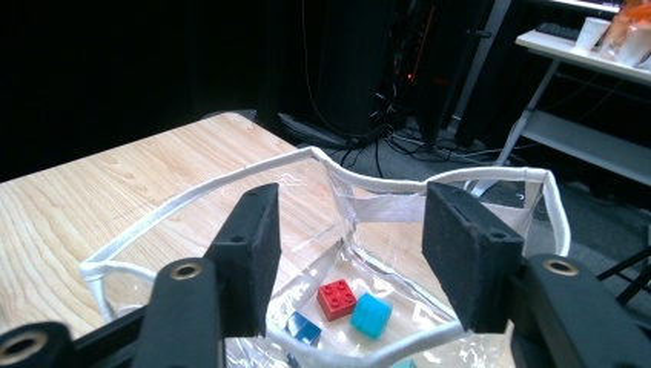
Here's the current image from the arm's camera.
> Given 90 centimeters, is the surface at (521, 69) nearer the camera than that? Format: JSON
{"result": false}
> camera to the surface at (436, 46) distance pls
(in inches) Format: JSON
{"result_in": 70.1}
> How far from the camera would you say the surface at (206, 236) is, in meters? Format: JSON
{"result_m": 0.409}
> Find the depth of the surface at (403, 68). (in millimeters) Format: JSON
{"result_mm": 1981}
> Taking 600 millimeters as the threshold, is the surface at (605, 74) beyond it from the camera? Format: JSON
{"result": true}
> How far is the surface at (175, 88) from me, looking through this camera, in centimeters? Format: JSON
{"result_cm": 141.5}
